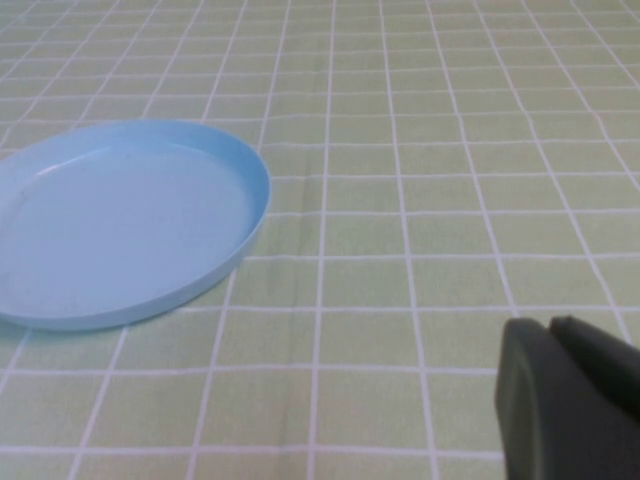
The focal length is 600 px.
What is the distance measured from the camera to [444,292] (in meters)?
0.329

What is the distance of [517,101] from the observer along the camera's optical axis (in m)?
0.483

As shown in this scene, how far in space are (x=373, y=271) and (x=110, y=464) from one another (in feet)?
0.544

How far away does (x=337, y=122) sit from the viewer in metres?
0.468

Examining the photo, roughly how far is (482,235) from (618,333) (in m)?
0.093

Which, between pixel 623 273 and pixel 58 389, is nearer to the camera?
pixel 58 389

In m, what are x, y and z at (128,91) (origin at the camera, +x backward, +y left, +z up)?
(-0.520, 0.161, 0.138)

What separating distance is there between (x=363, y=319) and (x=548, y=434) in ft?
0.791

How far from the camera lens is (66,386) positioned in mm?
290

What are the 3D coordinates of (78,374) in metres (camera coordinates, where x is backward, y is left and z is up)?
(-0.295, 0.115, -0.059)

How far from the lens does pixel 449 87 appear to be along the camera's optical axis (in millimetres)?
505

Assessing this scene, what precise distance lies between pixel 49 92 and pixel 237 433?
0.388 m

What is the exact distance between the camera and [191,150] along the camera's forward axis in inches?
17.08

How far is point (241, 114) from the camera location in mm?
483

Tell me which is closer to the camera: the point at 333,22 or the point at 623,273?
the point at 623,273

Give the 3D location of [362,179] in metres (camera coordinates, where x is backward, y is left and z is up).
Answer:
(-0.411, -0.030, 0.050)

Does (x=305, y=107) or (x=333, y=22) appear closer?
(x=305, y=107)

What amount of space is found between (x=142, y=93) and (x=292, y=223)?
224mm

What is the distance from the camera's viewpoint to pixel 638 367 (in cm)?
9.4

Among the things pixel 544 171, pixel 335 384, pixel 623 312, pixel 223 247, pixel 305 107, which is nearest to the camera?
pixel 335 384

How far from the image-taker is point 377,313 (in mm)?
319

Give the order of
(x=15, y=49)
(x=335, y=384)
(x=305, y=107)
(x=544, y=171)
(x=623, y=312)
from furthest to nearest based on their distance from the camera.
(x=15, y=49) > (x=305, y=107) > (x=544, y=171) > (x=623, y=312) > (x=335, y=384)

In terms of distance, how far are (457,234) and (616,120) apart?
7.37 inches
